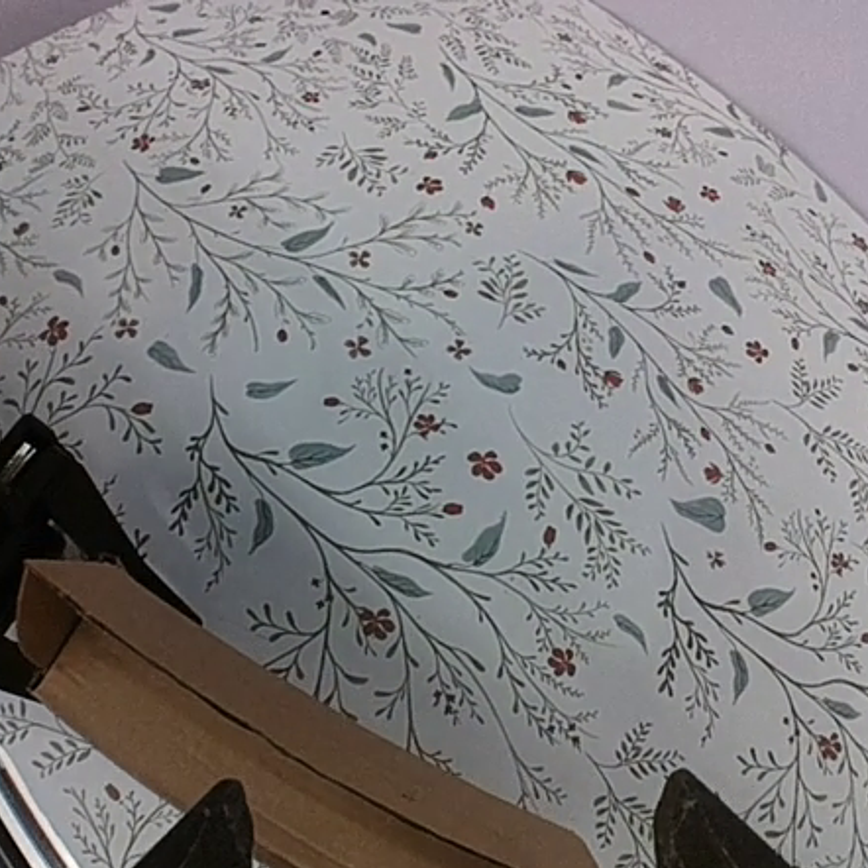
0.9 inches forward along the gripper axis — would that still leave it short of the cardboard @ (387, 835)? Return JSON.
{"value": true}
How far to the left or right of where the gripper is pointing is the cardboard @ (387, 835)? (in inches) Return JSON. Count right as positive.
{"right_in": -0.7}
